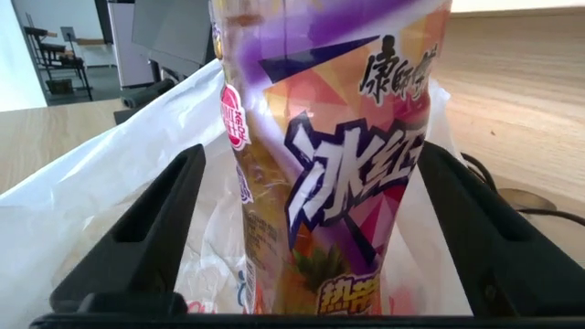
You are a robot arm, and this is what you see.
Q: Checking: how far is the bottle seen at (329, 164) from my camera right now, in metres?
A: ~0.07 m
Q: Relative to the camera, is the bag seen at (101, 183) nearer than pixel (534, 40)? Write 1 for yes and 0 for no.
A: 1
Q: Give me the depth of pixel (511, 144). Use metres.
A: ~0.28 m
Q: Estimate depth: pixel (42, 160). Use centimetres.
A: ~33 cm
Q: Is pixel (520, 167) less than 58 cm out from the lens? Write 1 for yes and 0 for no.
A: 1
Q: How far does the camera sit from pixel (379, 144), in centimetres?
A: ~7 cm
